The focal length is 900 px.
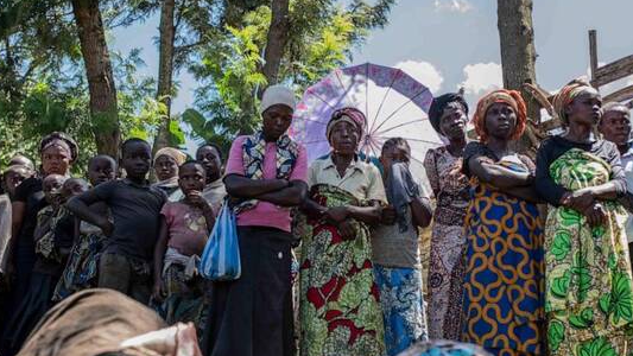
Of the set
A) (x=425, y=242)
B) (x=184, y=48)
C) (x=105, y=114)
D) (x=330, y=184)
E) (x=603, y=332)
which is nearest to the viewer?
(x=603, y=332)

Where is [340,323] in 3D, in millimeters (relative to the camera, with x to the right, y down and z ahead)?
(159, 973, 5982)

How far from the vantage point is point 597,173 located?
5.48 metres

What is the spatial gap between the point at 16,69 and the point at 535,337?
1244 centimetres

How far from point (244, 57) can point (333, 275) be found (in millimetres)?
14789

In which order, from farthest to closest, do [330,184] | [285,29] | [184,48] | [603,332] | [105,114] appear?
[184,48] → [285,29] → [105,114] → [330,184] → [603,332]

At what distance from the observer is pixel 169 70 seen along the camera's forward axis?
20.6 meters

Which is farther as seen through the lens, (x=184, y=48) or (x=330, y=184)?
(x=184, y=48)

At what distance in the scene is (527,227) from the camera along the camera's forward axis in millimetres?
5601

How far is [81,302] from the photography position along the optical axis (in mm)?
4356

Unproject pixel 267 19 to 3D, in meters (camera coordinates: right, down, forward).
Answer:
(-1.16, -3.78, 21.50)

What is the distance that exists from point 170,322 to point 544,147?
3007mm

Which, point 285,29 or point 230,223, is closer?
point 230,223

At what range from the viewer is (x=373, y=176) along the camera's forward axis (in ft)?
20.6

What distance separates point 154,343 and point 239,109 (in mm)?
16222

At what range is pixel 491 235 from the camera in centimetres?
555

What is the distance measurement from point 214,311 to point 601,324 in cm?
247

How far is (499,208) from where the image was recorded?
18.4 feet

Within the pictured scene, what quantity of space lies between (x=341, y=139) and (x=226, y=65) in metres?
14.9

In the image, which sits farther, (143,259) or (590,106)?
(143,259)

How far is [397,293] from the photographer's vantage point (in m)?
6.30

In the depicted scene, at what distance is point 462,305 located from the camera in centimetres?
560

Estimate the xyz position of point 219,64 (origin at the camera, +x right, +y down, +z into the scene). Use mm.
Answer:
(-2259, -2630, 20920)
